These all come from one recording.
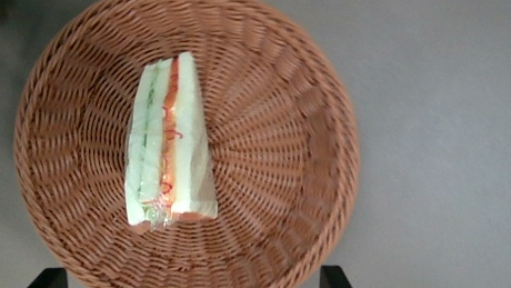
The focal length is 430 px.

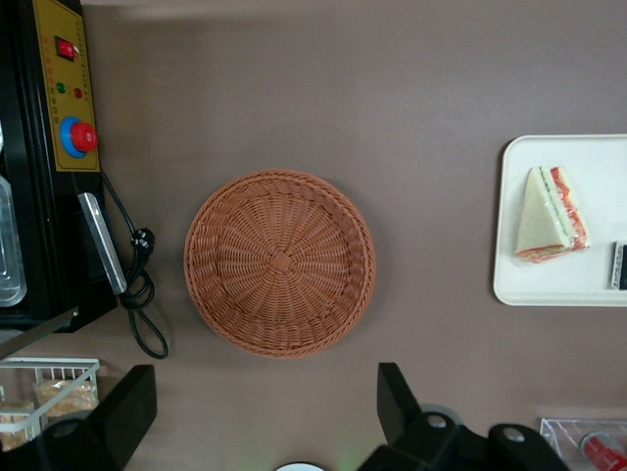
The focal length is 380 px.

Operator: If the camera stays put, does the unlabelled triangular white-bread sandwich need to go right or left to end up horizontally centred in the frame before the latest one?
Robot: Right
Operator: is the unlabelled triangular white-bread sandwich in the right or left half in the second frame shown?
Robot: Right
